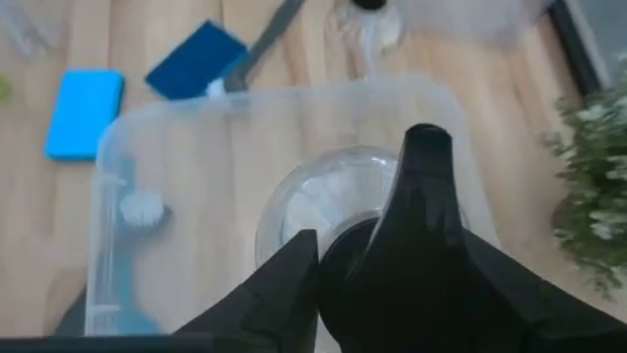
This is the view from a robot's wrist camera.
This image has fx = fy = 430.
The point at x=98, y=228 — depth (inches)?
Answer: 11.1 in
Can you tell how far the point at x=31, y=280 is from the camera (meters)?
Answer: 0.427 m
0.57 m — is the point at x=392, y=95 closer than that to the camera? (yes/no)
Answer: Yes
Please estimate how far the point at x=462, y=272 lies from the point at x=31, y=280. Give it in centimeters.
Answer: 46.5 cm
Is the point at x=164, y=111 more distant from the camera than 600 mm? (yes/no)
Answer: No
